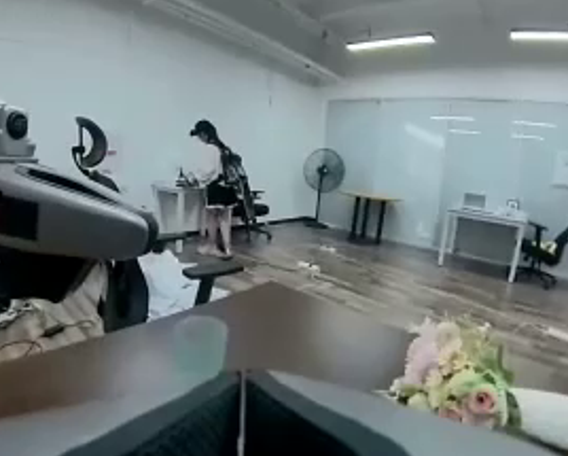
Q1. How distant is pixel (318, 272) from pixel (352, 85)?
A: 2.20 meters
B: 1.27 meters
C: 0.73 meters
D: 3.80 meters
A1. D

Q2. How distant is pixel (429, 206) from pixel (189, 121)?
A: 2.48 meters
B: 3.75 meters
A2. B

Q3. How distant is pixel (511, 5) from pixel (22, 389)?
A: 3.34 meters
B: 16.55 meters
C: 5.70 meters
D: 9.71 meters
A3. C

